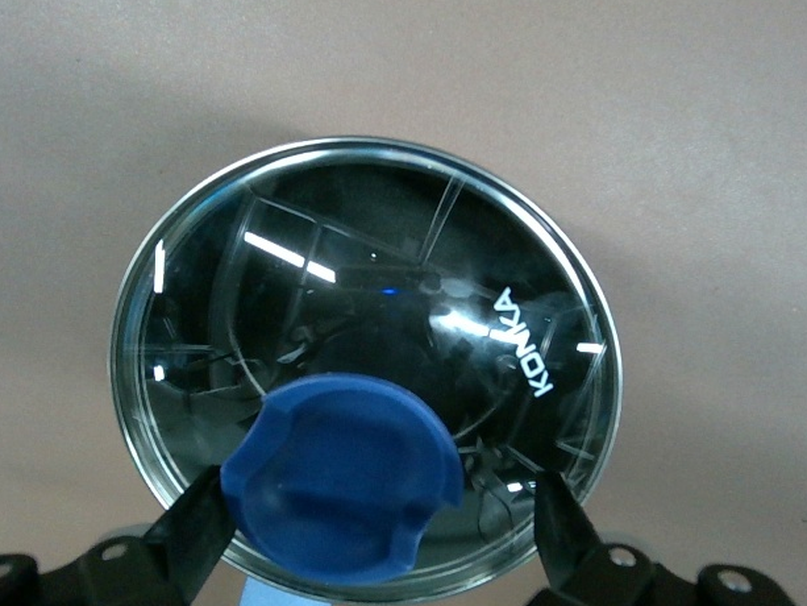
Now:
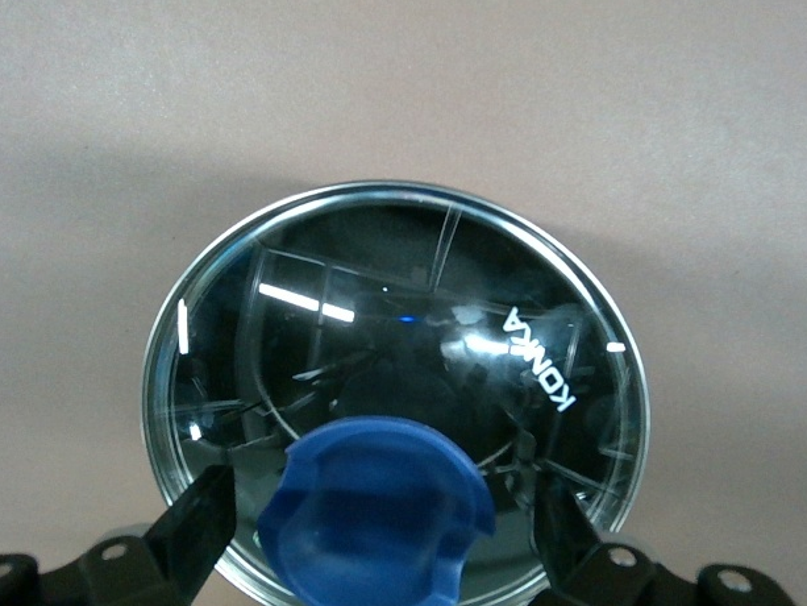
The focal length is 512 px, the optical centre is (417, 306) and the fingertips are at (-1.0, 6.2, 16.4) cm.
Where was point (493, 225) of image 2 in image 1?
[497, 203]
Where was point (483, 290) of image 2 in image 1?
[477, 267]
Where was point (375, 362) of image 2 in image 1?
[359, 324]
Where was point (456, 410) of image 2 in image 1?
[434, 382]
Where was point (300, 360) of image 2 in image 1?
[278, 315]
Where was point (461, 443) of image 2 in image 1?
[440, 413]
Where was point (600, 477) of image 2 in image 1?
[558, 470]
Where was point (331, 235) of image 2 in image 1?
[326, 191]
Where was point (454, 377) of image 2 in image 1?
[438, 349]
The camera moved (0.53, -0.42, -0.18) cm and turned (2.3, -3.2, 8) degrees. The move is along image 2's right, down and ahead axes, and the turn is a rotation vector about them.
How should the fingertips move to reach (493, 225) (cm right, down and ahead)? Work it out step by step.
Match in image 1: (497, 203)
Lens distortion: small
Corrected for the turn = (497, 203) rotated by (-2.3, 3.2, -8) degrees = (512, 211)
Disparity in x = 512 − 493 = 19 px
Pixels from centre = 512 − 417 = 95 px
Depth = (focal length × move right − pixels from centre × move ahead) ÷ disparity = (512 × 0.53 − 95 × (-0.18)) ÷ 19 = (271.36 − (-17.1)) ÷ 19 = 288.46 ÷ 19 = 15.2 cm
Right of the camera = (x − centre x) × depth ÷ focal length = (493 − 417) × 15.2 ÷ 512 = 2.3 cm
Down from the camera = (y − centre y) × depth ÷ focal length = (225 − 306) × 15.2 ÷ 512 = -2.4 cm
Offset = (right, down, depth) − fingertips = (2.3, -2.4, 15.2) − (-1.0, 6.2, 16.4) = (3.3, -8.6, -1.2) cm
Would closing now pinch that exact spot? no
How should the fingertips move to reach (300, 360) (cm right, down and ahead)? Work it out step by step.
Match in image 1: (278, 315)
Lens distortion: small
Corrected for the turn = (278, 315) rotated by (-2.3, 3.2, -8) degrees = (312, 352)
Disparity in x = 312 − 300 = 12 px
Pixels from centre = 312 − 417 = -105 px
Depth = (focal length × move right − pixels from centre × move ahead) ÷ disparity = (512 × 0.53 − (-105) × (-0.18)) ÷ 12 = (271.36 − 18.9) ÷ 12 = 252.46 ÷ 12 = 21.0 cm
Right of the camera = (x − centre x) × depth ÷ focal length = (300 − 417) × 21.0 ÷ 512 = -4.8 cm
Down from the camera = (y − centre y) × depth ÷ focal length = (360 − 306) × 21.0 ÷ 512 = 2.2 cm
Offset = (right, down, depth) − fingertips = (-4.8, 2.2, 21.0) − (-1.0, 6.2, 16.4) = (-3.8, -4.0, 4.6) cm
Would closing now pinch that exact spot? no
